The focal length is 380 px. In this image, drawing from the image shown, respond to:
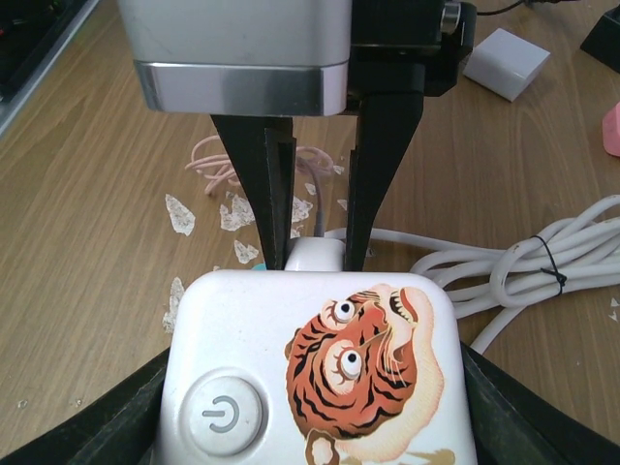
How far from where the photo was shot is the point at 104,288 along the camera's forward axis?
0.751 ft

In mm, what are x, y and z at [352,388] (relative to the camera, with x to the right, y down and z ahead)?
(7, 27, 67)

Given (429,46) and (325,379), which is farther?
(429,46)

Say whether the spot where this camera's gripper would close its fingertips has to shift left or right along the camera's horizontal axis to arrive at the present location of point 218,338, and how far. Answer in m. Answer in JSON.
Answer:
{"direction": "left", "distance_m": 0.018}

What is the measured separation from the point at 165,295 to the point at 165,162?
0.346ft

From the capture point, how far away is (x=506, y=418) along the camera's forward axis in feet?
0.199

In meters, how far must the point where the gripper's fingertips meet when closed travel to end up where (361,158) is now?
0.072

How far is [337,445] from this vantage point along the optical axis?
0.063 metres

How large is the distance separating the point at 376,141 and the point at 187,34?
78 mm

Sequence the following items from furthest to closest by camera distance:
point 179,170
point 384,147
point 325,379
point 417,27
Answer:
1. point 179,170
2. point 384,147
3. point 417,27
4. point 325,379

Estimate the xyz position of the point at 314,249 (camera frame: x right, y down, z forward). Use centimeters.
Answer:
(0.1, 0.6, 15.9)

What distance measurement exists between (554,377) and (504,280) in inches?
2.57

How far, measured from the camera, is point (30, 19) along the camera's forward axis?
0.328 m

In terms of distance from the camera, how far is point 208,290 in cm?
7.5

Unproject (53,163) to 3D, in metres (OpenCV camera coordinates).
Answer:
(-0.188, -0.052, 0.273)

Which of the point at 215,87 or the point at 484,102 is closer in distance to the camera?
the point at 215,87

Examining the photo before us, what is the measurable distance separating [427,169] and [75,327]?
257 mm

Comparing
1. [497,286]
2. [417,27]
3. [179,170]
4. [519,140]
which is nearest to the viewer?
[417,27]

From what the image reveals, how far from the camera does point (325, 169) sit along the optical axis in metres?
0.283

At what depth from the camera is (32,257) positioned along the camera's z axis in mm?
237

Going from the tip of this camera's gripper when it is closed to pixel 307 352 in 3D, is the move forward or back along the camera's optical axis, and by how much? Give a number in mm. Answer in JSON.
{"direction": "back", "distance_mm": 27}

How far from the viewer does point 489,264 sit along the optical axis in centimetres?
22.8

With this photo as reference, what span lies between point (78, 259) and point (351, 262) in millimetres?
183

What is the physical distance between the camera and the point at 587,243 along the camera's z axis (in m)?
0.228

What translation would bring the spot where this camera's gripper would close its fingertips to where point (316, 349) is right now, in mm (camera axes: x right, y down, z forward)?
(0, -12, -27)

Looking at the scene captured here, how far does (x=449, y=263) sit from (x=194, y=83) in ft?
0.669

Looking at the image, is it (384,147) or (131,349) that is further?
(131,349)
